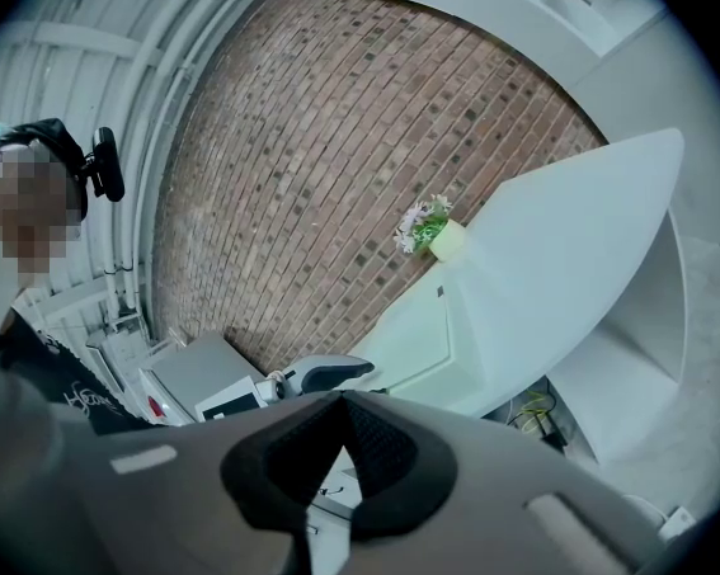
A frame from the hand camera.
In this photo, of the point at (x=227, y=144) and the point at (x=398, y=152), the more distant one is the point at (x=227, y=144).
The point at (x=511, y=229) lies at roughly 35 centimeters from the camera.
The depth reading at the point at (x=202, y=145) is 76 centimeters.
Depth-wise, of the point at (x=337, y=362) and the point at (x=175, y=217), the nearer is the point at (x=337, y=362).
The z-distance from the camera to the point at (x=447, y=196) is 65 centimeters.
